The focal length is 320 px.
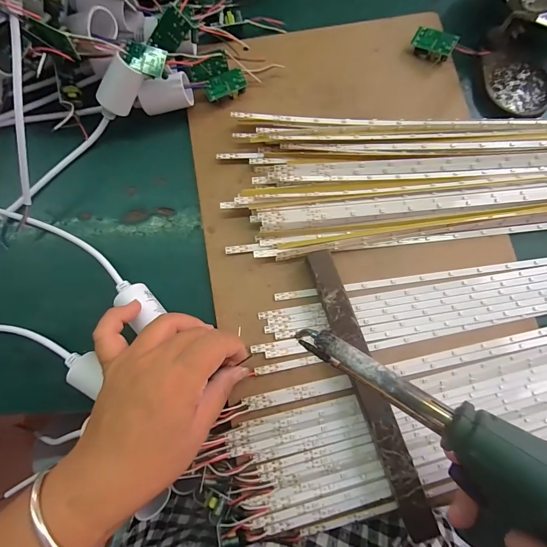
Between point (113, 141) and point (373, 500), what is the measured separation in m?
0.376

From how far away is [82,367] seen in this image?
0.808 ft

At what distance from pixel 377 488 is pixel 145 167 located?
334 millimetres

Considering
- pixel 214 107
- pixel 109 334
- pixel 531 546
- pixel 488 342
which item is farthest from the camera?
pixel 214 107

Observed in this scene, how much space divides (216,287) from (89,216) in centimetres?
13.3

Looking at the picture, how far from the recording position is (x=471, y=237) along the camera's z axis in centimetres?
28.9

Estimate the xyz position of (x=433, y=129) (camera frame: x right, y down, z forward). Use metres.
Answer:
(0.142, -0.128, 0.288)

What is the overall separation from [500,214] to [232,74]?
27.1cm

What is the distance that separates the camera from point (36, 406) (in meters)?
0.264

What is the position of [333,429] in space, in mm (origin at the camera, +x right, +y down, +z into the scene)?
(47, 122, 254)

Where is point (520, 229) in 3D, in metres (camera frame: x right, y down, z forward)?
(0.220, -0.039, 0.288)

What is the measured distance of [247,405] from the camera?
0.841ft

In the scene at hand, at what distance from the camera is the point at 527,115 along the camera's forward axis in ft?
0.999

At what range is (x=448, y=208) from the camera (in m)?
0.278

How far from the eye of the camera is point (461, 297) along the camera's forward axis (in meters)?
0.275

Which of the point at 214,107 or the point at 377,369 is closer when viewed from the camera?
the point at 377,369

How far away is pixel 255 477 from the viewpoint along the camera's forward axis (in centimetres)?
24.8

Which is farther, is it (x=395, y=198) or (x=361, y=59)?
(x=361, y=59)

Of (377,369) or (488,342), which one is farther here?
(488,342)

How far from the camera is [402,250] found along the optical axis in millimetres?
284

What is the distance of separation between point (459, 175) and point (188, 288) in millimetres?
254

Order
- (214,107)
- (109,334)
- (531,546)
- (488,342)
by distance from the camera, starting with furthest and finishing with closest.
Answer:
(214,107)
(488,342)
(109,334)
(531,546)

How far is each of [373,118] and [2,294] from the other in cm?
36.3
